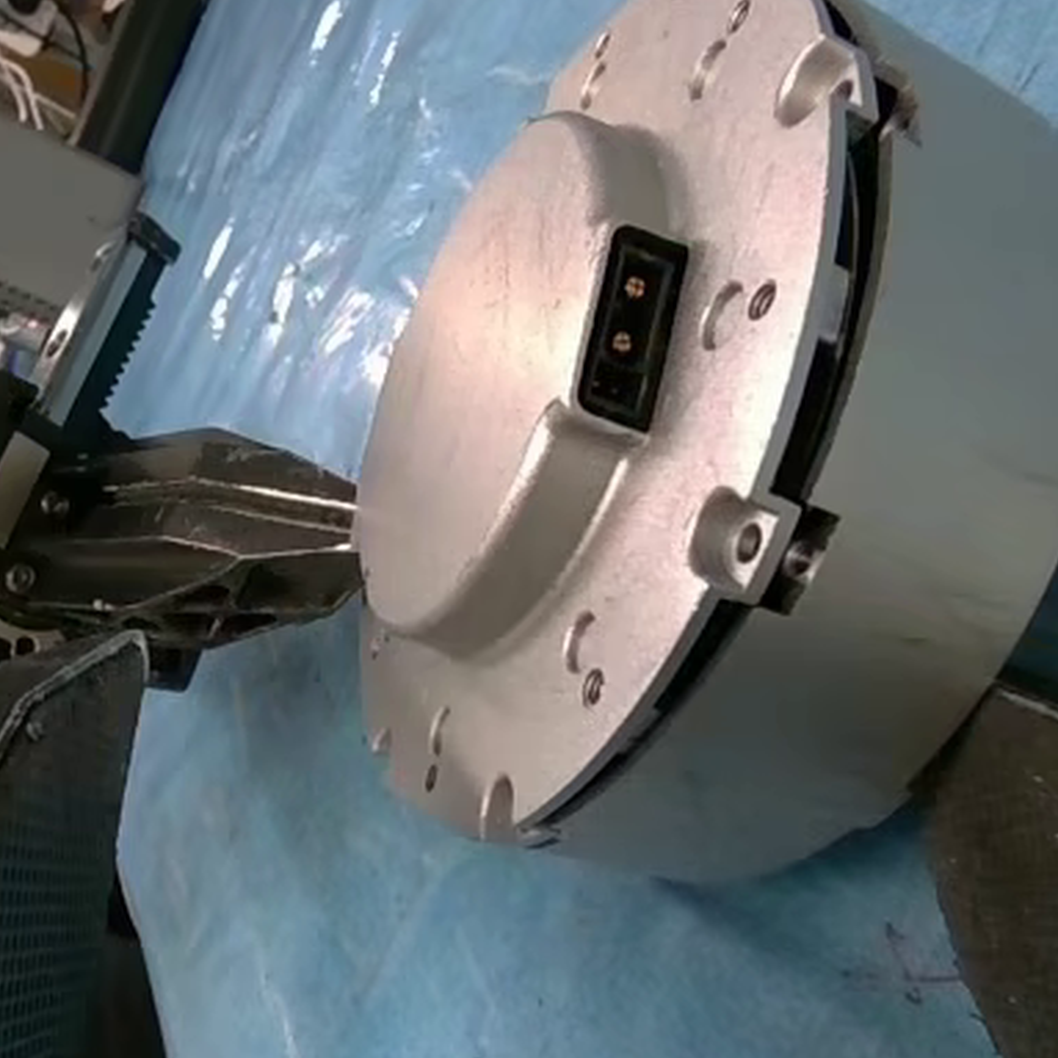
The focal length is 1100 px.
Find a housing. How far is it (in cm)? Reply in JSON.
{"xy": [766, 443], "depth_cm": 7.2}
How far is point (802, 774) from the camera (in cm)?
8.5
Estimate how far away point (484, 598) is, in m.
0.09
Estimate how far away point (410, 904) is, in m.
0.17
